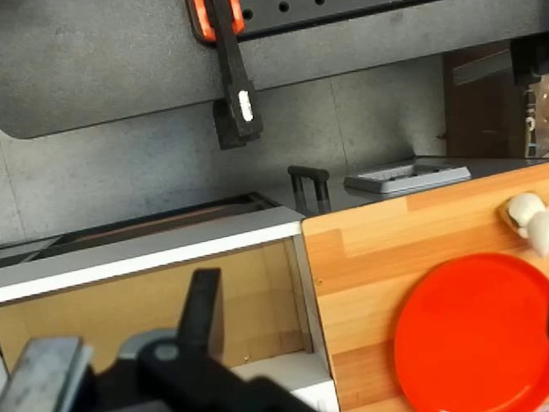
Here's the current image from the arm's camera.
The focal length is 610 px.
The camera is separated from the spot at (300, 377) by 0.618 m.
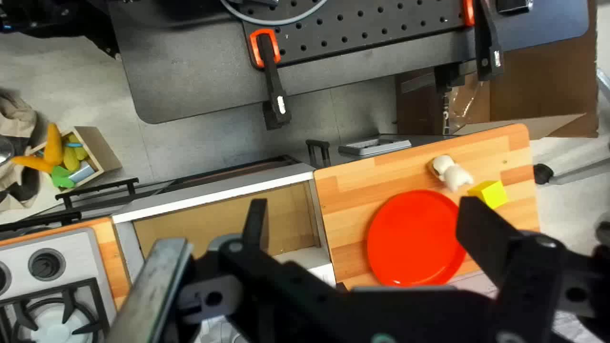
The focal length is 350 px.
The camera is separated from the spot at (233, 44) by 0.504 m.
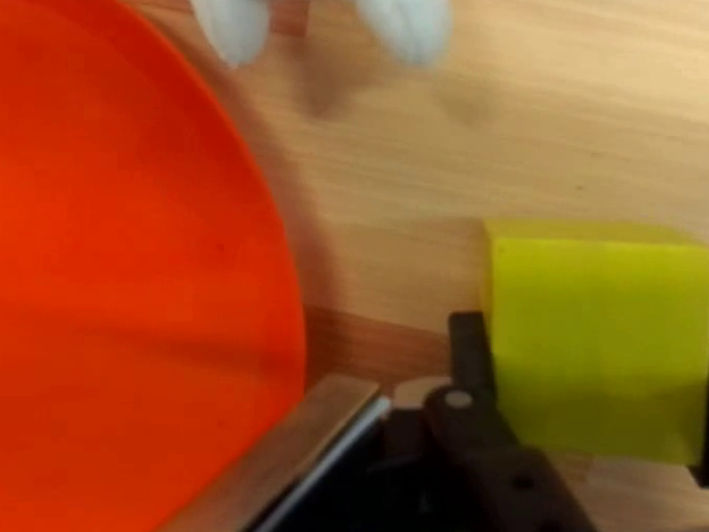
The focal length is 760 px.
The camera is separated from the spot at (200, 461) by 0.196 m.
